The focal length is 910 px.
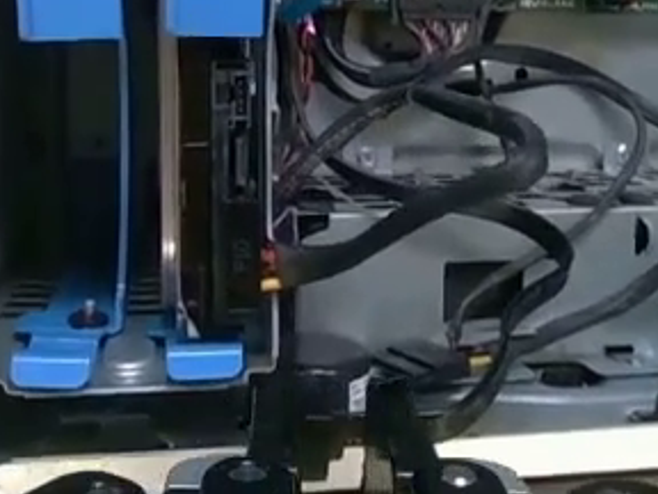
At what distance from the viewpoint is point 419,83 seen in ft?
1.05

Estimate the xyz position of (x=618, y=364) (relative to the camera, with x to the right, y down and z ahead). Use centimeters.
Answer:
(8.2, 3.3, 26.9)

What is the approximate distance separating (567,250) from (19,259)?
0.17 metres

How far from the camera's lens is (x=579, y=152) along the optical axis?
0.36 m

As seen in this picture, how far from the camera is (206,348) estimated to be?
19.4cm

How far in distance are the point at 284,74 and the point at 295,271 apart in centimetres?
7.7

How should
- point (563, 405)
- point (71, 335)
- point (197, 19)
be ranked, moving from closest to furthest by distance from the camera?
point (197, 19) < point (71, 335) < point (563, 405)

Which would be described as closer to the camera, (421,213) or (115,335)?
(115,335)

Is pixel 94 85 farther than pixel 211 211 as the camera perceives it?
Yes

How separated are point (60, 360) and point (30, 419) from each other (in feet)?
0.05

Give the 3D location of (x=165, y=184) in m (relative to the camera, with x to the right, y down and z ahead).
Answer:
(-0.036, -0.014, 0.195)

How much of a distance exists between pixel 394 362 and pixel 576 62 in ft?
0.53

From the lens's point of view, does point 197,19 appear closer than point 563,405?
Yes

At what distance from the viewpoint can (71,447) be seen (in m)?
0.18

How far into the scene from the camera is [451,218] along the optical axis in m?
0.26

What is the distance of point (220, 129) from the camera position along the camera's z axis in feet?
0.63

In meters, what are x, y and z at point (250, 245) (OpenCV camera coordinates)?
(-0.017, 0.000, 0.194)

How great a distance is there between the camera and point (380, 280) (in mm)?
261

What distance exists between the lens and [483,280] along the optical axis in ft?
0.88

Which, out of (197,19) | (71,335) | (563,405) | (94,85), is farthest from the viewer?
(94,85)

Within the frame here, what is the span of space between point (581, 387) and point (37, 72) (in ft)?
0.68

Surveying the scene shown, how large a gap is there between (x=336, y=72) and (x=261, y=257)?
151 mm

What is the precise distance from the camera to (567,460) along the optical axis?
20.4 cm
